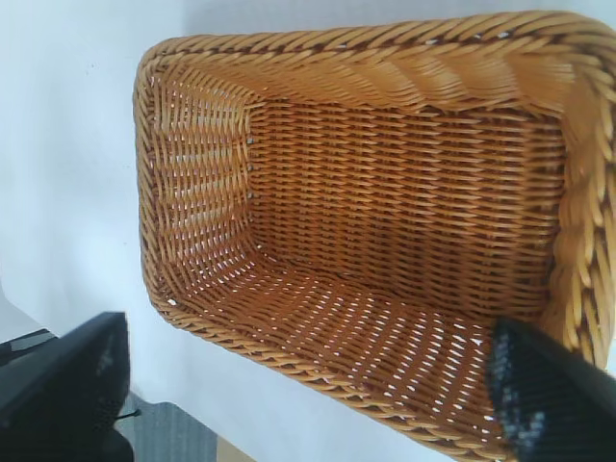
The surface at x=272, y=242 is how far from the surface at x=39, y=199? In millimeters, please. Number only. Answer: 381
I want to know how far the surface at x=272, y=242 is from the camera. In millimeters, please. Number only. Answer: 380
Tell me how far into the scene the surface at x=556, y=389 sits, measured from the camera. In millimeters, please. Number only. Answer: 94
How much distance separates the camera from the surface at x=362, y=360? In millimeters, please. Number only. Answer: 276
Give an estimate of the distance between the surface at x=178, y=243 and the surface at x=362, y=360. In millimeters, please. Number only. Answer: 157
Which one is farther, camera-wise: the surface at x=178, y=243 or the surface at x=39, y=199? Answer: surface at x=39, y=199
Tell me the distance from the camera to the surface at x=405, y=89. In millimeters, please. Number only. Answer: 262
